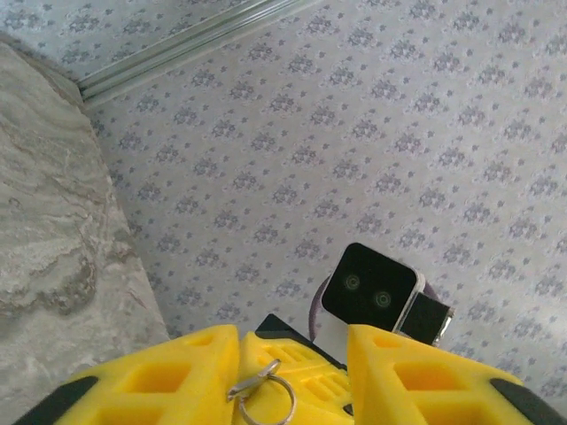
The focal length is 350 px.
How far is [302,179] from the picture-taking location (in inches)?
24.92

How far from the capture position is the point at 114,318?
53.0 centimetres

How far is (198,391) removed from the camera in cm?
6.1

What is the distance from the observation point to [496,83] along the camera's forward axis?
60.1 centimetres

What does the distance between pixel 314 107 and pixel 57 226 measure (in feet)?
1.496

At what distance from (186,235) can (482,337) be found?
0.556 meters

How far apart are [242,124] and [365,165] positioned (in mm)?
239

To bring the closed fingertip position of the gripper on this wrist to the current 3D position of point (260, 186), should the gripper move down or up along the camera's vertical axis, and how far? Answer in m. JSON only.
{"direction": "up", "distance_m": 0.083}

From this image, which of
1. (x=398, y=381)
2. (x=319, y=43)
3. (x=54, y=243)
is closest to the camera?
(x=398, y=381)

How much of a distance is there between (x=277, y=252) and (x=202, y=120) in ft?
0.939

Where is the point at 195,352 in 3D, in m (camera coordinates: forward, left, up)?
(0.073, 0.018, -0.030)

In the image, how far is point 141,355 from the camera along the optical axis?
0.072m

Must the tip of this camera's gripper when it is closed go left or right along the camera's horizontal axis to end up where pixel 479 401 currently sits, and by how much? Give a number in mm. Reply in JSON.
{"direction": "right", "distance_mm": 31}

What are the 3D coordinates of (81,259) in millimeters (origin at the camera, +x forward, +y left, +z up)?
(507, 295, -70)

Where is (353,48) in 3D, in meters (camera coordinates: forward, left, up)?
(0.628, -0.132, 0.299)

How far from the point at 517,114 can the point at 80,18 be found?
0.763 meters

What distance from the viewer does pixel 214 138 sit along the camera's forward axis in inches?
25.71

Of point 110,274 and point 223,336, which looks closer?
point 223,336

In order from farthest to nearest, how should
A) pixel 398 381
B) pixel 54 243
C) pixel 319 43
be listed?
pixel 319 43
pixel 54 243
pixel 398 381

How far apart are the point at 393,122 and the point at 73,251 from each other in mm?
559

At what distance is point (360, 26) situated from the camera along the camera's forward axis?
0.627 metres

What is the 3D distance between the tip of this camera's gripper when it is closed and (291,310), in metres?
0.553

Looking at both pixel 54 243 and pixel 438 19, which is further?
pixel 438 19

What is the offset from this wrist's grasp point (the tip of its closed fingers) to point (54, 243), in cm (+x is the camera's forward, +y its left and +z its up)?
(37.5, 31.1, -0.8)

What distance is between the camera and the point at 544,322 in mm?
586

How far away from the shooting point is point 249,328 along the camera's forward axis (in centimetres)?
63.2
